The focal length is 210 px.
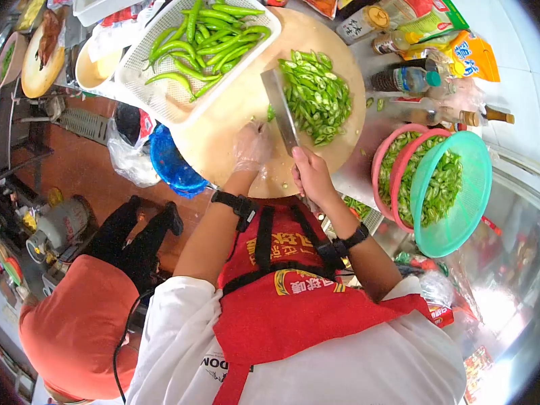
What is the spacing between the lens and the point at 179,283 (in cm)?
27.6

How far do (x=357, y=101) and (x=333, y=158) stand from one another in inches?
6.31

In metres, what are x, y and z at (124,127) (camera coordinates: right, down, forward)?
(-0.785, -0.402, 0.869)

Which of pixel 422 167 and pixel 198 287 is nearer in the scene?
pixel 198 287

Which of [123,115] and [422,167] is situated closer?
[422,167]

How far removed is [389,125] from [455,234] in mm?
359

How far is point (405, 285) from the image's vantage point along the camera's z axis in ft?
0.917

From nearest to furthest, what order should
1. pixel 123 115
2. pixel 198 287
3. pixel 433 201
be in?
pixel 198 287
pixel 433 201
pixel 123 115

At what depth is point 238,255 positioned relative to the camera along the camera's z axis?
0.431 meters

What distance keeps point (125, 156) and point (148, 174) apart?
228 millimetres

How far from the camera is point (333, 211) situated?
14.30 inches

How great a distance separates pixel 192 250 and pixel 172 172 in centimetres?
79.6

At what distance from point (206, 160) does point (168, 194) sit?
115.4 centimetres

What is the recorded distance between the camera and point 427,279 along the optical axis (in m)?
0.602

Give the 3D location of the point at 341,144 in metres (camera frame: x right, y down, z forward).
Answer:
(0.175, -0.141, 0.476)

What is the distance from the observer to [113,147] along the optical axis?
0.918 meters

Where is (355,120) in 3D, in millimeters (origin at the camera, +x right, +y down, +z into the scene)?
(212, -201, 454)

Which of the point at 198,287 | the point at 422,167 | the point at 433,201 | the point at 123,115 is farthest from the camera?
the point at 123,115

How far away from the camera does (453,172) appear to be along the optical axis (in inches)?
13.71

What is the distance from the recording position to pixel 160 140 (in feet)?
2.922

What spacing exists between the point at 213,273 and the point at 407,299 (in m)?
0.315

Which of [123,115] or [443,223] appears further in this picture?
[123,115]

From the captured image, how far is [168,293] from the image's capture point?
0.267 m
